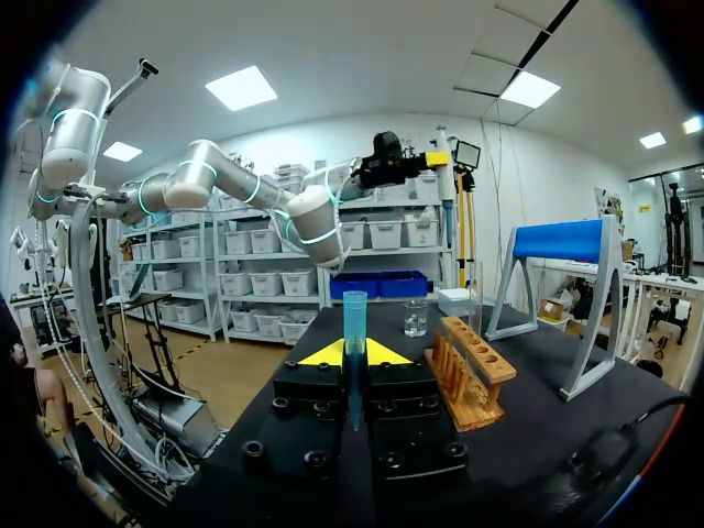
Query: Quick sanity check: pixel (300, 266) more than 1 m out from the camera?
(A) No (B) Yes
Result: B
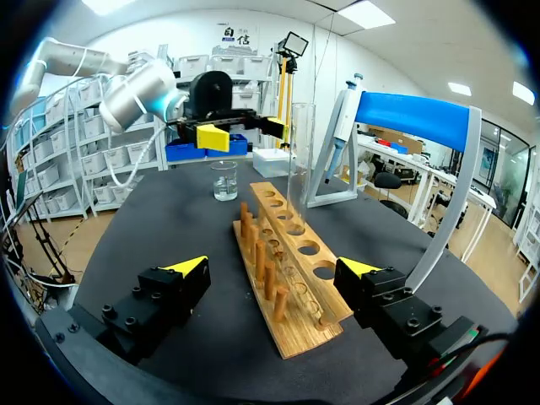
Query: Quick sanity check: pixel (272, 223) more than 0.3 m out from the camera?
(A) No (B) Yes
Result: A
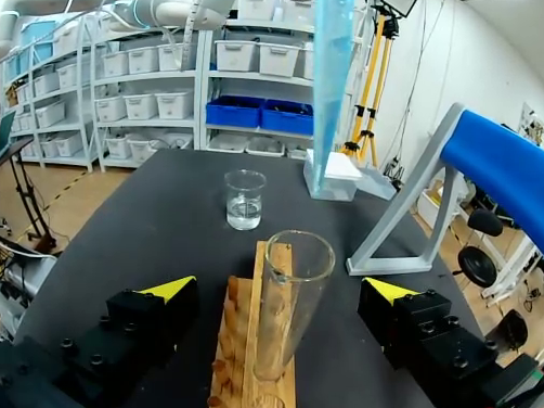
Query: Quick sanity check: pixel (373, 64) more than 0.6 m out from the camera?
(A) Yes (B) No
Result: A
